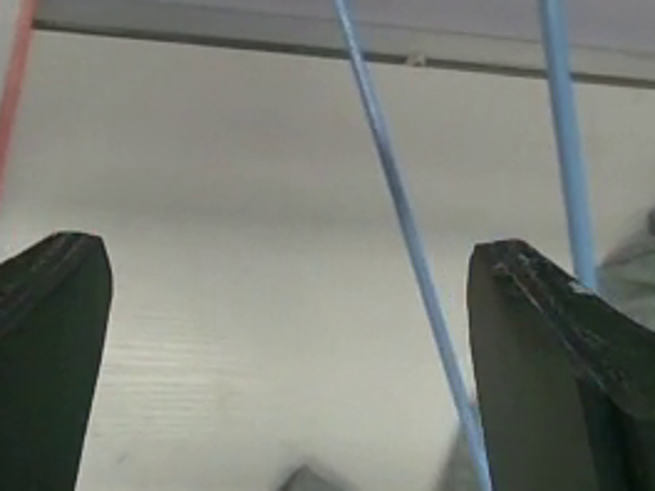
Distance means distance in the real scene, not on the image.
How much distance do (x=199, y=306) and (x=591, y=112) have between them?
28.7 centimetres

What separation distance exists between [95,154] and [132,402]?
146 millimetres

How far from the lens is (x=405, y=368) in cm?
56.2

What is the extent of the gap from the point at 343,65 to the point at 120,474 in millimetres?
280

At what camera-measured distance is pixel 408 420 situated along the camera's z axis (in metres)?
0.553

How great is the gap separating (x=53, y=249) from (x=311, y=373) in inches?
16.93

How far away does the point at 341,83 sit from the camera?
611 mm

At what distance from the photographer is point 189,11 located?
2.023ft

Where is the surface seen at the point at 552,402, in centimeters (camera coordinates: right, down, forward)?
(2.3, 1.6, 10.3)

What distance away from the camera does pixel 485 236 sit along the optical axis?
1.954ft

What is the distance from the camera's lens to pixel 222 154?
58.2 cm

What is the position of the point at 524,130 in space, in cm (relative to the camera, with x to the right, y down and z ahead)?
(12.7, -7.5, 62.3)

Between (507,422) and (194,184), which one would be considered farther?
(194,184)

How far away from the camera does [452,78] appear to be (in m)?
0.626

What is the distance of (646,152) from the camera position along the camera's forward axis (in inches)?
24.96

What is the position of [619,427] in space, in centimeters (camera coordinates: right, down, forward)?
(2.4, 1.5, 8.1)

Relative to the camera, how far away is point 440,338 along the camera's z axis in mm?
562

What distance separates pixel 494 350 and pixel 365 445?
1.394ft

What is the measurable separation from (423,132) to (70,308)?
0.494 metres

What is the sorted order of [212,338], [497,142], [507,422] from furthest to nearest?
[497,142] > [212,338] > [507,422]

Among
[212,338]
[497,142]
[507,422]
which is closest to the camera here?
[507,422]

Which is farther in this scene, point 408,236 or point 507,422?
point 408,236
